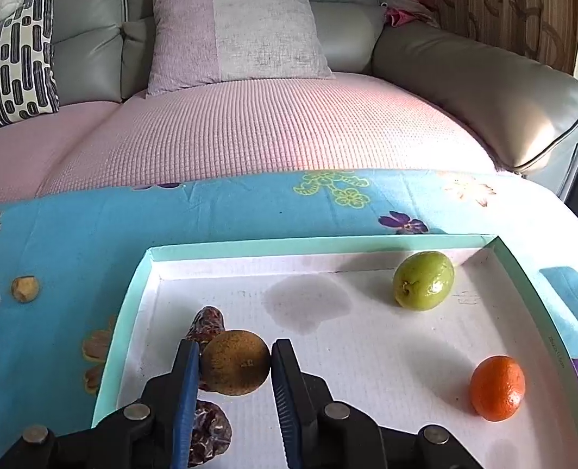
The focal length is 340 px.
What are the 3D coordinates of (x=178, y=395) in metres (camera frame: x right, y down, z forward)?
(-0.029, 0.044, 0.080)

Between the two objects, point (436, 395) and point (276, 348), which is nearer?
point (276, 348)

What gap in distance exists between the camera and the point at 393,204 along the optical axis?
32.5cm

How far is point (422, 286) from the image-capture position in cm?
20.4

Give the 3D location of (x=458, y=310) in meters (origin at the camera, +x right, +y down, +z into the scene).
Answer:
(0.131, 0.054, 0.225)

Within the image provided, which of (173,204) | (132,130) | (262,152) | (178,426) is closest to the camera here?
(178,426)

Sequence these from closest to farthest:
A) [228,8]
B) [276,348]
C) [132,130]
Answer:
[276,348]
[132,130]
[228,8]

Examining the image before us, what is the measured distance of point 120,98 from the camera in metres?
0.815

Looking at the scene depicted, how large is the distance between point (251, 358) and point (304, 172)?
28.0cm

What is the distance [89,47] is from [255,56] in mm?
518

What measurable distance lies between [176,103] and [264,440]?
0.580 m

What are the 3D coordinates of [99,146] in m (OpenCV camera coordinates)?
(-0.291, -0.146, 0.450)

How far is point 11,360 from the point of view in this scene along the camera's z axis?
169mm

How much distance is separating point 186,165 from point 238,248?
22.2 centimetres

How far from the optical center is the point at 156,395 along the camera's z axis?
0.262 feet

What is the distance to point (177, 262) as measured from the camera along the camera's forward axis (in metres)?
0.232

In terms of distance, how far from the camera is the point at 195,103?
1.813 ft

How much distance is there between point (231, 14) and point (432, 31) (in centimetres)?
54.0

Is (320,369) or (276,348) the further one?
(320,369)

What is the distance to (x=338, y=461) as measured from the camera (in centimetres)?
6.5

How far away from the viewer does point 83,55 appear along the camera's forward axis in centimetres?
71.1

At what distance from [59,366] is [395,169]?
1.316 ft

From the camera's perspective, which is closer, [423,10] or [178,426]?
[178,426]
